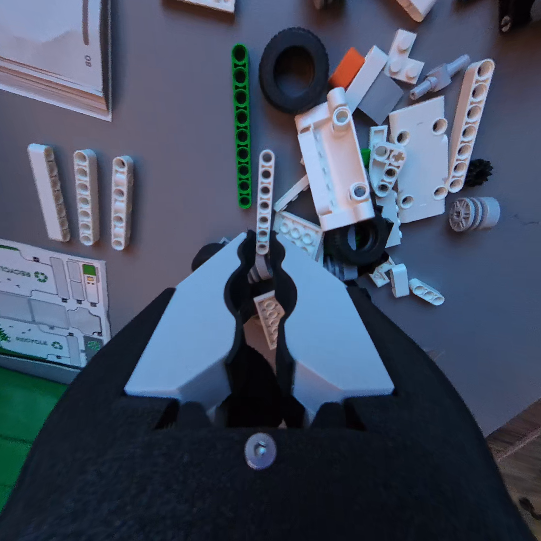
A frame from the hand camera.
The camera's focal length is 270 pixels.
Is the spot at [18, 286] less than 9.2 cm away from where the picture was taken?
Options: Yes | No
No

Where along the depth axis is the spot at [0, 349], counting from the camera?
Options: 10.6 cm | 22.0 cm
22.0 cm

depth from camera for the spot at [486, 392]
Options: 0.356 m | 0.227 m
0.227 m

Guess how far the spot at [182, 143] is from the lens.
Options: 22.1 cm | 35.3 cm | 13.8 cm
13.8 cm

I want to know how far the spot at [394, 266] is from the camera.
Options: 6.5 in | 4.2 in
6.5 in

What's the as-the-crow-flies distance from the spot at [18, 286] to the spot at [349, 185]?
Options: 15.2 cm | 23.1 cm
23.1 cm

